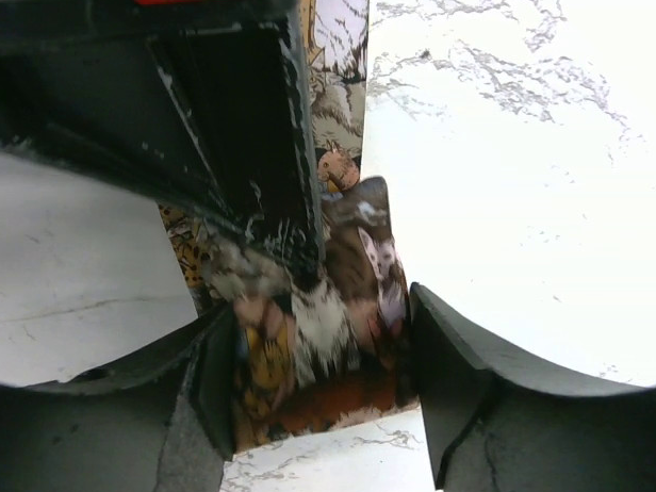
How much further from the camera does the spot at x=555, y=171 appear to be than the spot at x=231, y=374?
a: 6.0 centimetres
b: 4.1 centimetres
c: 2.8 centimetres
d: 1.9 centimetres
b
Which object has the greater depth, the spot at x=363, y=321 or the spot at x=191, y=308?
a: the spot at x=191, y=308
b: the spot at x=363, y=321
a
Work out whether the spot at x=31, y=132 or the spot at x=600, y=249 is the more distant one.
a: the spot at x=31, y=132
b: the spot at x=600, y=249
b
Give me the range from the camera to the spot at x=333, y=152.
a: 5.9 centimetres
b: 9.1 centimetres
c: 14.0 centimetres
c
